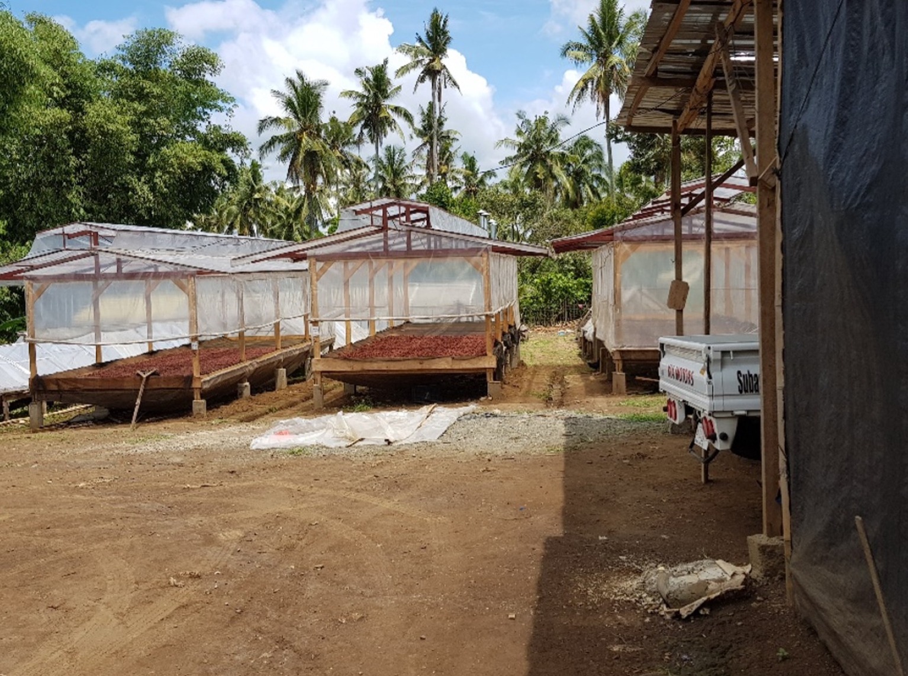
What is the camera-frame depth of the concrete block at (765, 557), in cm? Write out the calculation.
Edge pixels: (763, 534), (763, 581)
Real size across the view ≈ 26.1 cm
Size in pixels = 581 - 534 = 47 px
Focal length ≈ 830 px
Distance from the camera = focal length · real size / size in pixels = 830 · 26.1 / 47 = 460.9 cm
